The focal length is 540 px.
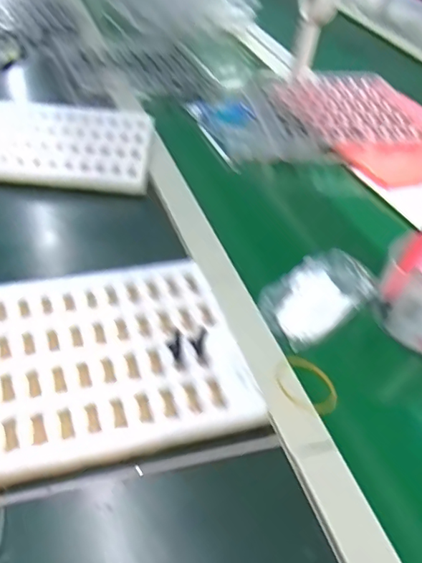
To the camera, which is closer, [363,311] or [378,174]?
[363,311]

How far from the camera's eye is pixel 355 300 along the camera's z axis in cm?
55.7

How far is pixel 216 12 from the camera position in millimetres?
1189

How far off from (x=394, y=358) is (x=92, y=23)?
1.07 m

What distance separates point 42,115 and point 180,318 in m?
0.45

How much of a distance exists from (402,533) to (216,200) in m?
0.66

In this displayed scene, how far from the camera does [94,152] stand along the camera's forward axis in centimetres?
69.7

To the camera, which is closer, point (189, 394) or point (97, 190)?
point (189, 394)

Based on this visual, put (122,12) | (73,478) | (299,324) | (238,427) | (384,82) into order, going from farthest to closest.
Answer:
(122,12)
(384,82)
(299,324)
(238,427)
(73,478)

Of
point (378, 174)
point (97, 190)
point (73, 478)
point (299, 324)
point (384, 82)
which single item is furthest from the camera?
point (384, 82)

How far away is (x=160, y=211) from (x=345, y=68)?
51.6cm

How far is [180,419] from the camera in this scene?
1.350ft

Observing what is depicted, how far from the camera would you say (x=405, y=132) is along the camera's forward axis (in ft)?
2.78

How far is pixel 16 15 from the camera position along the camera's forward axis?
1.08m

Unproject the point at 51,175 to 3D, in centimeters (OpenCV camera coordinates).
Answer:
(-19.9, -13.2, 66.5)

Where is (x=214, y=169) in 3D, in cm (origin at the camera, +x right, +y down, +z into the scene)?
(0.5, -19.3, 94.5)

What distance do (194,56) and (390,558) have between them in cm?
89.3

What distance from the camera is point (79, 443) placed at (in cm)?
38.7

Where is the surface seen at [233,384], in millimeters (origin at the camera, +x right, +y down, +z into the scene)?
(18, 84, 440)

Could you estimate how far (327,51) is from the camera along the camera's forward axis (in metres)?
0.97

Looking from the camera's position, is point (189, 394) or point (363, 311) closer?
point (189, 394)

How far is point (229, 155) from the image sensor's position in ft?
2.60

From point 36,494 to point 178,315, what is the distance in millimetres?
195
